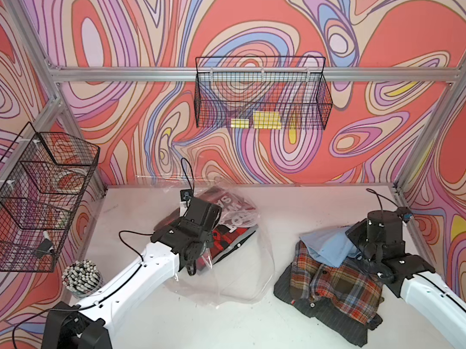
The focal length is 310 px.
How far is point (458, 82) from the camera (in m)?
0.922
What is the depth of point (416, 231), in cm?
114.8
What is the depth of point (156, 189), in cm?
123.0
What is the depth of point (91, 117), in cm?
103.3
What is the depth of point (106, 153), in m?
1.151
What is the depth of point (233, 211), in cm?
107.3
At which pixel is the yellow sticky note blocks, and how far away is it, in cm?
(265, 120), 84.0 cm
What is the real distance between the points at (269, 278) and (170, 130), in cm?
60.5
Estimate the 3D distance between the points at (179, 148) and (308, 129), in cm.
46.5
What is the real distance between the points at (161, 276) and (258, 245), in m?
0.544
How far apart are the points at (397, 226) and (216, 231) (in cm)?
56.5
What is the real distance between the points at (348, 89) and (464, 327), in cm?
76.5
